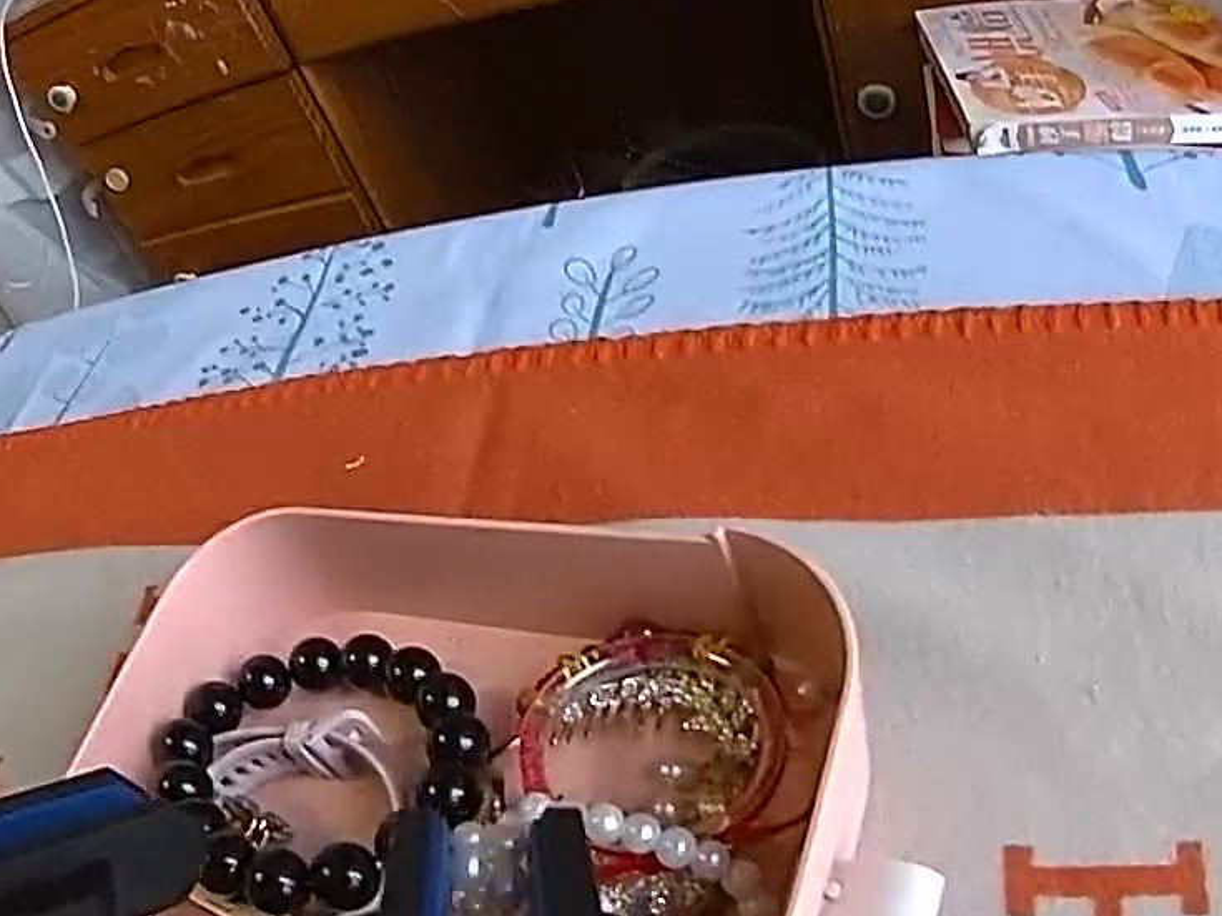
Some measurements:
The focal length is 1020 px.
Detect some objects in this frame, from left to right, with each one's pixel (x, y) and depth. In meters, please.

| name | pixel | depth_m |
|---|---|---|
| white pearl bracelet | [611, 828] | 0.189 |
| red bracelet | [640, 674] | 0.233 |

